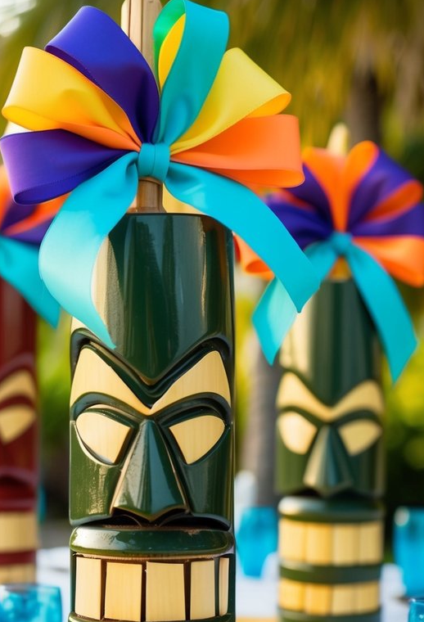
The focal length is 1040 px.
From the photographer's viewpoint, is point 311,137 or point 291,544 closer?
point 291,544

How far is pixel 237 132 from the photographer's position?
1.14 metres

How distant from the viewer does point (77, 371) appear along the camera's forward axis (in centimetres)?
110

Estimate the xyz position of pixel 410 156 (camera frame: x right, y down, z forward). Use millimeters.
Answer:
(1404, -1089, 7534)

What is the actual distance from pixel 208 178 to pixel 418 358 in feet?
24.5

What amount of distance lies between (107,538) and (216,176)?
1.30 feet

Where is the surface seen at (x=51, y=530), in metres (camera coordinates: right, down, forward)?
(-1.20, 1.64, 7.67)

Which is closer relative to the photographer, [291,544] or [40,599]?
[40,599]

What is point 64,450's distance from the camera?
7721 millimetres

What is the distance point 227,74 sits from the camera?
113 centimetres

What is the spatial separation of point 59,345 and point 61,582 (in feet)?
21.3

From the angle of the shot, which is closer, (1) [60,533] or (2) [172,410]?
(2) [172,410]

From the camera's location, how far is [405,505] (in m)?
8.06

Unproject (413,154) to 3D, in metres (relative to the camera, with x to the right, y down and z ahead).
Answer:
(1.43, -1.11, 7.54)

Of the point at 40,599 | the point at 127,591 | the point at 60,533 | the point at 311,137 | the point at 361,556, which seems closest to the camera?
the point at 127,591

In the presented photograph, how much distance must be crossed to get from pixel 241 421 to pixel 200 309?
6858mm

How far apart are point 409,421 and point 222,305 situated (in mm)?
7373

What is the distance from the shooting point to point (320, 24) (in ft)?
12.6

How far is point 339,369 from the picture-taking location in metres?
1.64

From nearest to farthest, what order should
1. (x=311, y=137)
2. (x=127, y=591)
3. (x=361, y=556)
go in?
(x=127, y=591), (x=361, y=556), (x=311, y=137)

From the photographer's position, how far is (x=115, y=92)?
42.3 inches

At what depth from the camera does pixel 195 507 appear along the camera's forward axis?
1044 mm

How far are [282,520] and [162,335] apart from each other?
2.38ft
